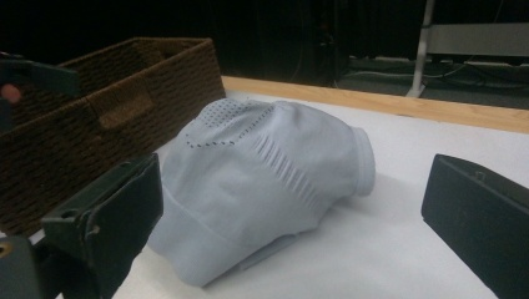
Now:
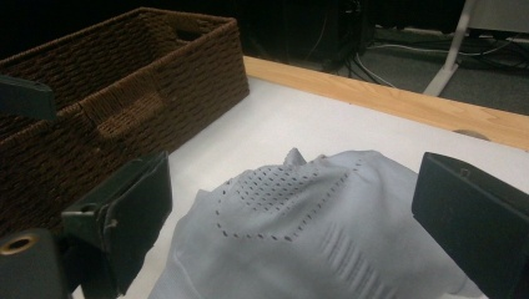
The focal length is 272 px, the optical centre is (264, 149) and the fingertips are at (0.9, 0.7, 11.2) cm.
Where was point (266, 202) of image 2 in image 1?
[217, 121]
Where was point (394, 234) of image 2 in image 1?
[303, 139]
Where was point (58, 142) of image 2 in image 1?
[68, 128]
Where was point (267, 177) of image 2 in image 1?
[217, 105]
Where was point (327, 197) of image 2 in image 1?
[259, 120]
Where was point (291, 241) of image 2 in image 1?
[234, 144]
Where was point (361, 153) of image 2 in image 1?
[288, 103]
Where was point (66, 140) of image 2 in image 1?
[75, 127]
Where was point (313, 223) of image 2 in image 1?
[249, 134]
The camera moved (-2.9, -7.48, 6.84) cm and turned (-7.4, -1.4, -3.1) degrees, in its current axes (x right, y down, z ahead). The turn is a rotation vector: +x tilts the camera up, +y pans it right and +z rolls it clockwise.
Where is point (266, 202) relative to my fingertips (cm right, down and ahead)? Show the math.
In image 1: (217, 121)
Lens distortion: small
Without the rotation = (217, 121) rotated by (7.4, 1.4, 3.1) degrees = (225, 83)
Shift in y = 83 − 202 = -119 px
Pixels from centre = 83 − 149 = -66 px
Depth = (focal length × move down − pixels from centre × move ahead) ÷ shift = (272 × (-7.48) − (-66) × 6.84) ÷ (-119) = (-2034.56 − (-451.44)) ÷ (-119) = -1583.12 ÷ (-119) = 13.3 cm
Right of the camera = (x − centre x) × depth ÷ focal length = (266 − 264) × 13.3 ÷ 272 = 0.1 cm
Down from the camera = (y − centre y) × depth ÷ focal length = (202 − 149) × 13.3 ÷ 272 = 2.6 cm
From the fingertips = (right, down, depth) − fingertips = (0.1, 2.6, 13.3) − (0.9, 0.7, 11.2) = (-0.8, 1.9, 2.1) cm
Is that point where the fingertips would close? no
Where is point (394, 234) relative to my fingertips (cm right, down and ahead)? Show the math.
In image 1: (303, 139)
Lens distortion: small
Without the rotation = (303, 139) rotated by (7.4, 1.4, 3.1) degrees = (312, 106)
Shift in y = 106 − 234 = -128 px
Pixels from centre = 106 − 149 = -43 px
Depth = (focal length × move down − pixels from centre × move ahead) ÷ shift = (272 × (-7.48) − (-43) × 6.84) ÷ (-128) = (-2034.56 − (-294.12)) ÷ (-128) = -1740.44 ÷ (-128) = 13.6 cm
Right of the camera = (x − centre x) × depth ÷ focal length = (394 − 264) × 13.6 ÷ 272 = 6.5 cm
Down from the camera = (y − centre y) × depth ÷ focal length = (234 − 149) × 13.6 ÷ 272 = 4.2 cm
From the fingertips = (right, down, depth) − fingertips = (6.5, 4.2, 13.6) − (0.9, 0.7, 11.2) = (5.6, 3.5, 2.4) cm
Is that point where the fingertips would close? no
